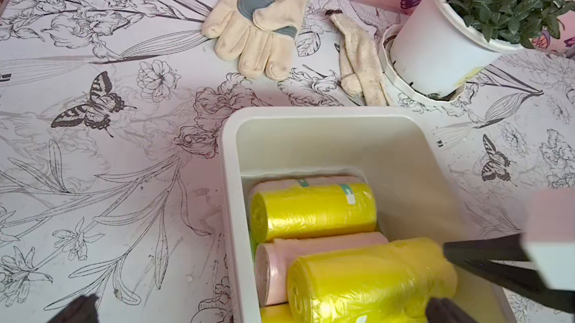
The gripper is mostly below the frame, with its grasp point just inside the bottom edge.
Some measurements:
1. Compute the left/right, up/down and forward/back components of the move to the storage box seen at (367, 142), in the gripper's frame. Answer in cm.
10.9 centimeters right / 9.1 centimeters down / 25.4 centimeters forward
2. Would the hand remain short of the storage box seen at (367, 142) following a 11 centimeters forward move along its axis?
Yes
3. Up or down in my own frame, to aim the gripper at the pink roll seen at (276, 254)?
Down
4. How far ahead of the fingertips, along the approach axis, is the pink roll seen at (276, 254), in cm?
Approximately 15.2 centimeters
